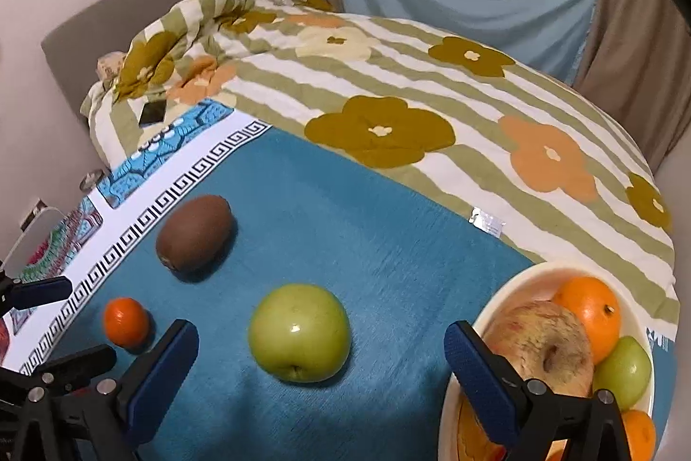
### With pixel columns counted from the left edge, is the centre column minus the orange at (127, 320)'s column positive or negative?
positive

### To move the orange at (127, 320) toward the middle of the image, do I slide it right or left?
right

